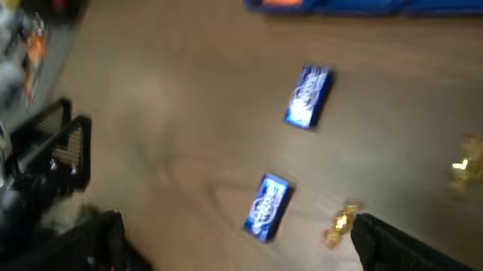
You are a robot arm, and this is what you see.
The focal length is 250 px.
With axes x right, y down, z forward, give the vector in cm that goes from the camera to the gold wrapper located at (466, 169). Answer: 21.3, 3.0, 23.1
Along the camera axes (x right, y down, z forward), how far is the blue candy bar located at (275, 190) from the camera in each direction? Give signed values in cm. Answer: 4.3, 6.4, 30.0
